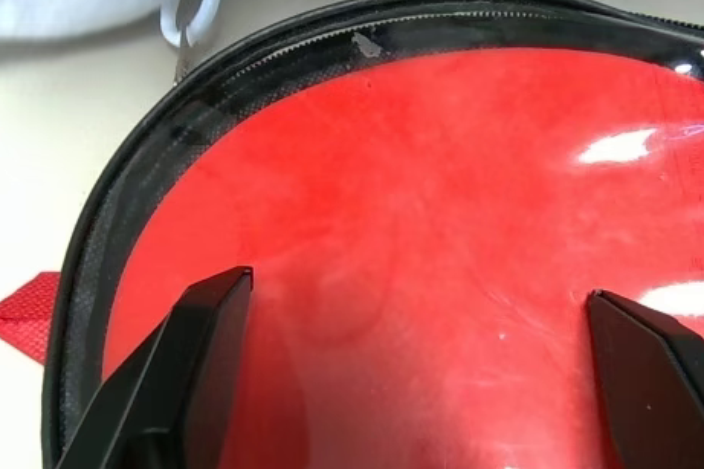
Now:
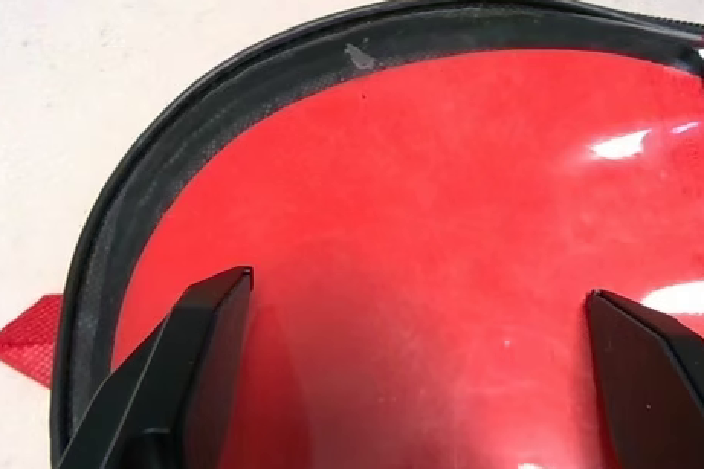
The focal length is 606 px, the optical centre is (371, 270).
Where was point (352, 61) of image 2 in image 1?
[359, 50]
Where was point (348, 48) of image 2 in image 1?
[356, 36]
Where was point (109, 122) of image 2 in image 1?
[114, 99]
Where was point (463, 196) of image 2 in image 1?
[471, 188]
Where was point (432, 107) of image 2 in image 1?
[443, 97]
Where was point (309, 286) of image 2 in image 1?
[312, 272]
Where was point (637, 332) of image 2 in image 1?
on the gripper
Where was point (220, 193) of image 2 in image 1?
[226, 175]
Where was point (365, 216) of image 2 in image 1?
[372, 204]
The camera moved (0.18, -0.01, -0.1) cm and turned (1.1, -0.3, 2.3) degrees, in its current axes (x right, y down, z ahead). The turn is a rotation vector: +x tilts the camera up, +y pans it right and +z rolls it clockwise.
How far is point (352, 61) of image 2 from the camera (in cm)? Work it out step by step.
Same point in image 1: (359, 50)
Lens distortion: small
Corrected for the turn = (359, 50) rotated by (-1.1, 0.3, -2.3) degrees = (354, 64)
Disparity in y = 64 − 61 = 3 px, too small to triangulate
Estimated depth ≈ 15.9 cm
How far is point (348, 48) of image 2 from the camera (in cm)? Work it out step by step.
Same point in image 1: (356, 36)
Lens distortion: small
Corrected for the turn = (356, 36) rotated by (-1.1, 0.3, -2.3) degrees = (350, 50)
Disparity in x = 350 − 348 = 2 px, too small to triangulate
Estimated depth ≈ 15.9 cm
